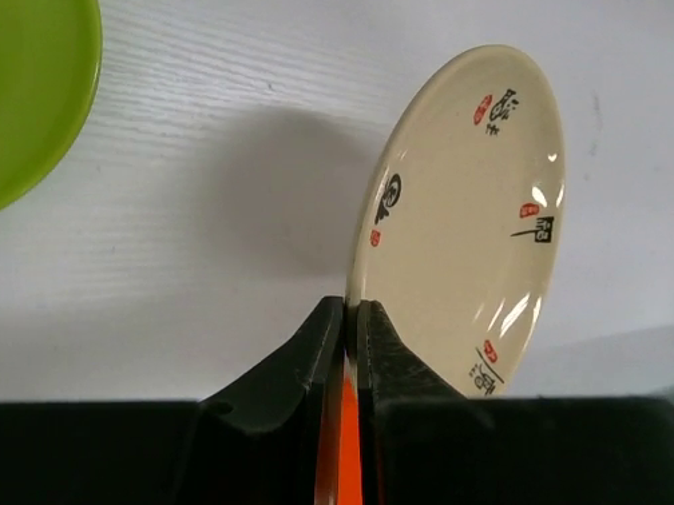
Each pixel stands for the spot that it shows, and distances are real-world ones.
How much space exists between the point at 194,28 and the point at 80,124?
0.214ft

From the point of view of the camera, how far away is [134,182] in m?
0.224

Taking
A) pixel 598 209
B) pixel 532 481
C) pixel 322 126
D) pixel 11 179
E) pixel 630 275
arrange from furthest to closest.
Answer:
1. pixel 630 275
2. pixel 598 209
3. pixel 322 126
4. pixel 11 179
5. pixel 532 481

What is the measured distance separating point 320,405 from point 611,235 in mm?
387

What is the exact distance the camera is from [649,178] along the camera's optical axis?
0.414 metres

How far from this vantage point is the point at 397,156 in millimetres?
154

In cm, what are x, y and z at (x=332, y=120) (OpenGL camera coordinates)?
(-0.2, 6.6, -26.4)

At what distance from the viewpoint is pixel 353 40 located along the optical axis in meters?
0.264

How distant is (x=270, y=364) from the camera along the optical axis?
9.7cm

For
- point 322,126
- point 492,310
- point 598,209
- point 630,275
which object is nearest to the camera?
point 492,310

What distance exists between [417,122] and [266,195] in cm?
11.2

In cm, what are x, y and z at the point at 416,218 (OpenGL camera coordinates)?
(2.7, 1.2, -17.7)

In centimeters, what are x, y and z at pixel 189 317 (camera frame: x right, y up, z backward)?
(-6.7, -3.0, -24.3)

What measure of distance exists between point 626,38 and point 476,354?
30.0 centimetres

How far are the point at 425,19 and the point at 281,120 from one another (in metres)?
0.105

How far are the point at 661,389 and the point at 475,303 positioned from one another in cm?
37.2

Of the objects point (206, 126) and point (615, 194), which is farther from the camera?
point (615, 194)

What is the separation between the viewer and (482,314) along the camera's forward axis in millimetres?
221

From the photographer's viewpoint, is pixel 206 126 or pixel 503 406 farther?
pixel 206 126

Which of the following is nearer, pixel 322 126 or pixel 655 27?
pixel 322 126

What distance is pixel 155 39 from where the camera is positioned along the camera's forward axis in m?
0.220

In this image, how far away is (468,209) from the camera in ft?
0.646

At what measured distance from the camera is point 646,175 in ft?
1.348
